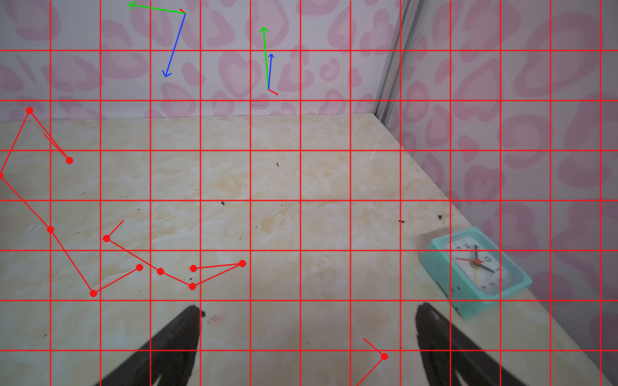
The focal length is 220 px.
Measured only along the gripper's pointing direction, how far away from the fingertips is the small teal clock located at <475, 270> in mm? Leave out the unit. 79
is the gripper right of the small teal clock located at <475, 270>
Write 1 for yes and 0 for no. 0
